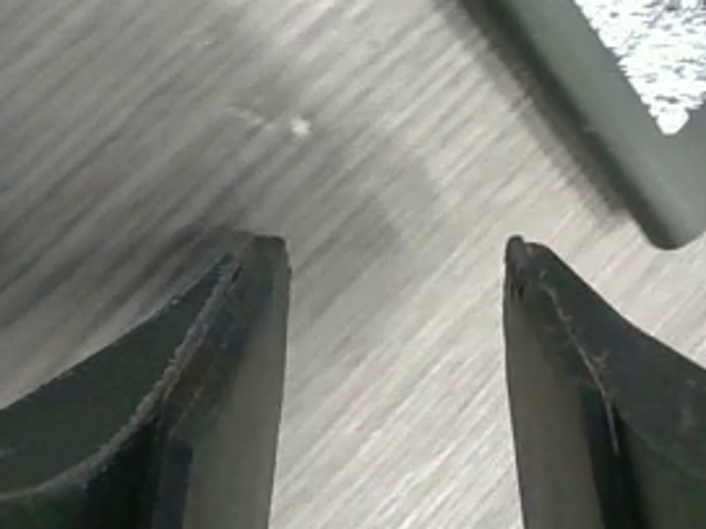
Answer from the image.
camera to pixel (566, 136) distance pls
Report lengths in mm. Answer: Roughly 177 millimetres.
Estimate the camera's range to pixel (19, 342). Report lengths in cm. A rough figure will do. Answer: Roughly 14 centimetres.
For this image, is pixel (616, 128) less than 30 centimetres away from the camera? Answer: Yes.
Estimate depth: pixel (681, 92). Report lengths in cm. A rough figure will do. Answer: Roughly 17 centimetres.
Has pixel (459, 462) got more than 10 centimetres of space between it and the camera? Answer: Yes.
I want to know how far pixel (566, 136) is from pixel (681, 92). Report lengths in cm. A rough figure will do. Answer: Roughly 2 centimetres.
